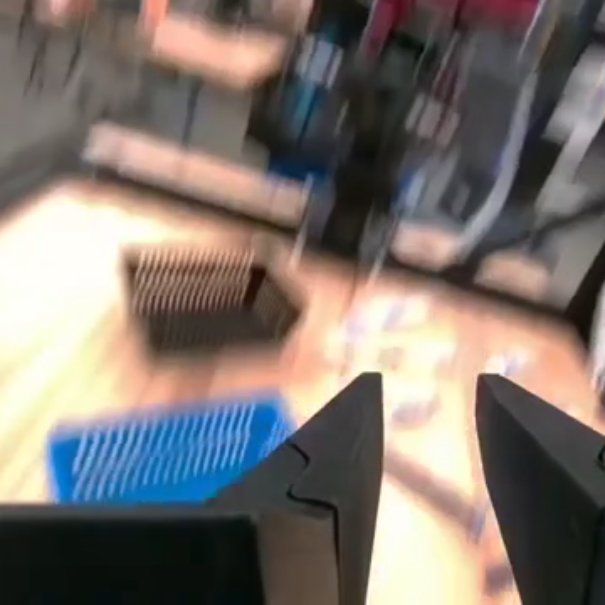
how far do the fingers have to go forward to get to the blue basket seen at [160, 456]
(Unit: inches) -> 8.6in.
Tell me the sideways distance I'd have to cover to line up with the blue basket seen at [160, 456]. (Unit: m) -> Left 0.164m.
